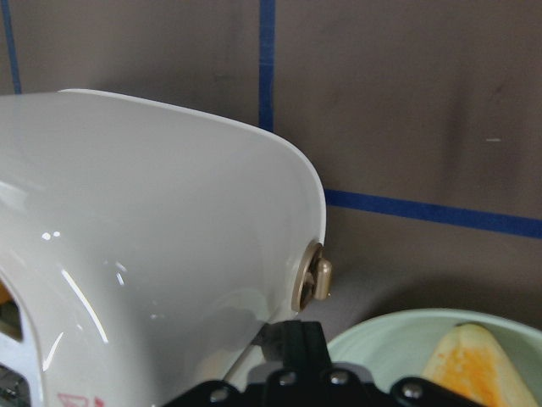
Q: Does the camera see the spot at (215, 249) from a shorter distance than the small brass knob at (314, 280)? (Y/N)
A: Y
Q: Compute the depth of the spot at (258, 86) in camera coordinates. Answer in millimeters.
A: Around 242 millimeters
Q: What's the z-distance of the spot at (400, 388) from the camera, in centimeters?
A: Around 11 centimeters
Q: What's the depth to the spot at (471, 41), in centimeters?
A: Around 19 centimeters
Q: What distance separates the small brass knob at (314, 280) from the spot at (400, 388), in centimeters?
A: Around 9 centimeters
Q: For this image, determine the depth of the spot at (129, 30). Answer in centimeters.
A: Around 27 centimeters
